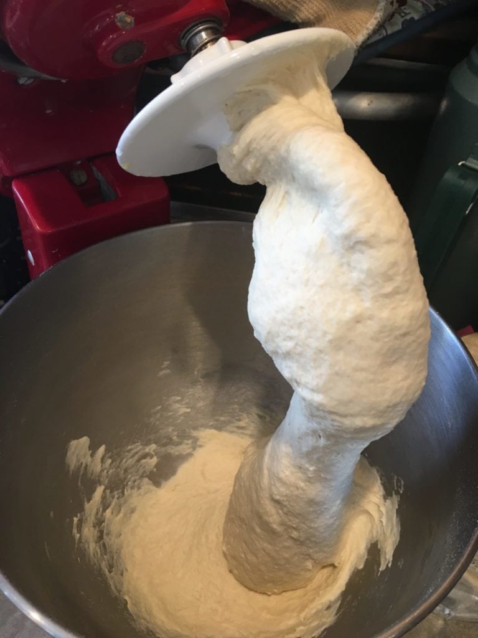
| the sticky dough at 318,323 width, estimated (mm) | 65 |
| the sticky dough at 318,323 length (mm) | 189 |
| the white plastic disc at 205,101 span (mm) | 93 |
